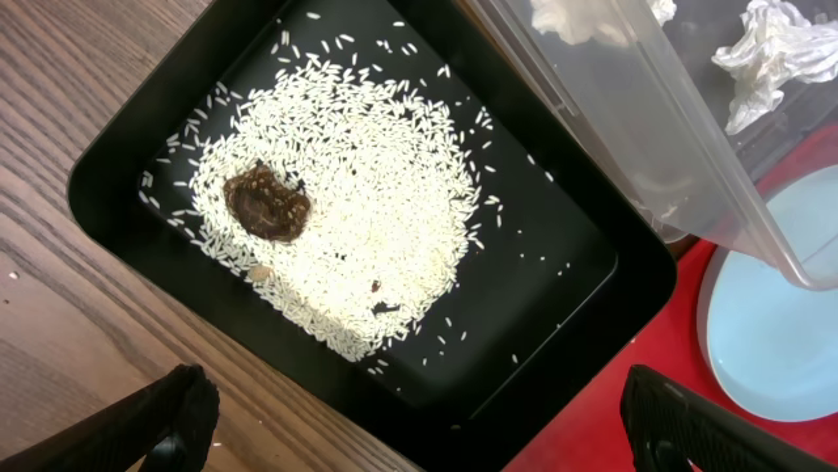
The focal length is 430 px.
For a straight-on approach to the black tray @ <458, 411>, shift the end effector 1.0 in right and 6.2 in down.
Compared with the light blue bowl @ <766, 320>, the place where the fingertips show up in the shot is lower.
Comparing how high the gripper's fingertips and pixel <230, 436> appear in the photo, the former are higher.
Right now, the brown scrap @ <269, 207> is 6.1 in from the gripper tips.
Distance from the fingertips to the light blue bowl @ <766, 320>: 13.0 in.
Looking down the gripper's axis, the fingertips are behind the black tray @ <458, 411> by 5.3 in.
